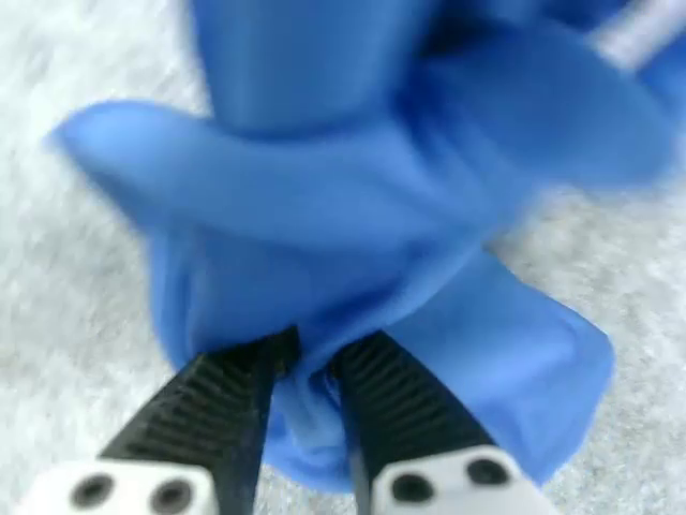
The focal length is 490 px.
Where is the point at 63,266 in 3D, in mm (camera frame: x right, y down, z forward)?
(-112, 7, 200)

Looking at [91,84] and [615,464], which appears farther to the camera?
[615,464]

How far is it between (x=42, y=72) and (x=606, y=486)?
30.7 cm

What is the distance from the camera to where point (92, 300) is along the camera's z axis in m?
0.204

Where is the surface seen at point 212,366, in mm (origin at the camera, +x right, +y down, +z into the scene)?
(-27, 25, 106)

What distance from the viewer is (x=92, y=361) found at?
20.9cm

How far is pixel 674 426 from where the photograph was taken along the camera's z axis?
237 millimetres

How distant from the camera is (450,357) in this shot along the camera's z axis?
16.1 cm

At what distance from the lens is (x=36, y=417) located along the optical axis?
0.213 metres

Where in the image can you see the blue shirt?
(364, 204)

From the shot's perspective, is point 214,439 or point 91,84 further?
point 91,84

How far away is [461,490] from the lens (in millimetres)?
73

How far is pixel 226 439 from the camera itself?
8.7cm

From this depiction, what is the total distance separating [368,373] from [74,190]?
0.150 metres

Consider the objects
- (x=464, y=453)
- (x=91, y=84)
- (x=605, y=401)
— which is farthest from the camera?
(x=605, y=401)

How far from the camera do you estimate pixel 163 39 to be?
18.7cm

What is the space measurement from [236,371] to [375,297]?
0.154 ft

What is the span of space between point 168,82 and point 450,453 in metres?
0.170
